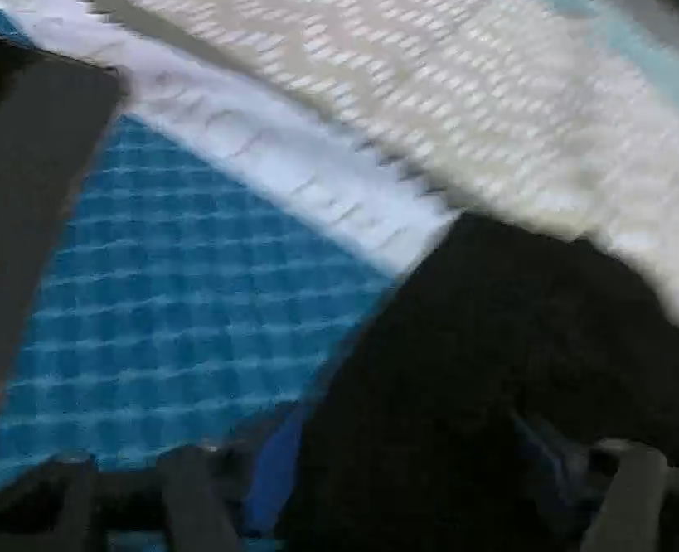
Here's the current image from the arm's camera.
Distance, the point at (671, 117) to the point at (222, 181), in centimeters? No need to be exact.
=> 31 centimeters
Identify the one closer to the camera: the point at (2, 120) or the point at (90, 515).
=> The point at (90, 515)
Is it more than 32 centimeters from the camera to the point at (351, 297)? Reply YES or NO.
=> NO
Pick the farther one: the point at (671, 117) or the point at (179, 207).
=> The point at (671, 117)
